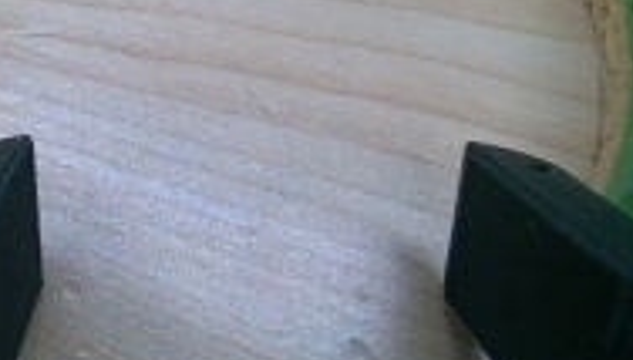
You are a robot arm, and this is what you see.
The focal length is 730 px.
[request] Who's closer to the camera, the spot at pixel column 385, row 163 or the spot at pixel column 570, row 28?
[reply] the spot at pixel column 385, row 163
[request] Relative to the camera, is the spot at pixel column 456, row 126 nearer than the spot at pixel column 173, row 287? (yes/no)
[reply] no
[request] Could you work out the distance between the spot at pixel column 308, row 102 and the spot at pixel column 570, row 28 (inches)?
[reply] around 2.1 inches
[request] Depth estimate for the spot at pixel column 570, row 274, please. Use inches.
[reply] around 3.1 inches
